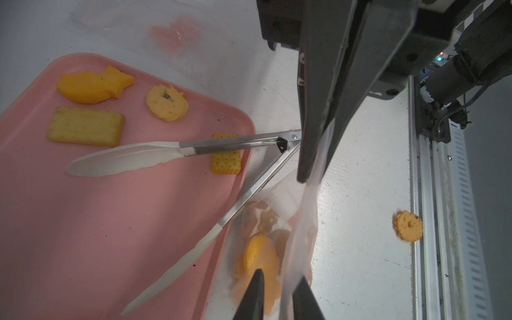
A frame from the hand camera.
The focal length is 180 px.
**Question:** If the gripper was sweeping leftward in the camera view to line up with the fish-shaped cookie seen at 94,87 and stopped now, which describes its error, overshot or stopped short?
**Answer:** Stopped short

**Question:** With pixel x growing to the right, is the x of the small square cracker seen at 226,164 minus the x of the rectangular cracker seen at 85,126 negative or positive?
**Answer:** Positive

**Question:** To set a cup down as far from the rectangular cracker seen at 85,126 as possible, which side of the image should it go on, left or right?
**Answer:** Right

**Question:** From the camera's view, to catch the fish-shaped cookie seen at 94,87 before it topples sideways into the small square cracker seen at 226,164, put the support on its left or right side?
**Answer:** Right

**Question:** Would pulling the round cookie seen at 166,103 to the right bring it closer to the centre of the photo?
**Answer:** Yes

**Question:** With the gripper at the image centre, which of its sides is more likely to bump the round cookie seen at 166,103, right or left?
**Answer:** Left

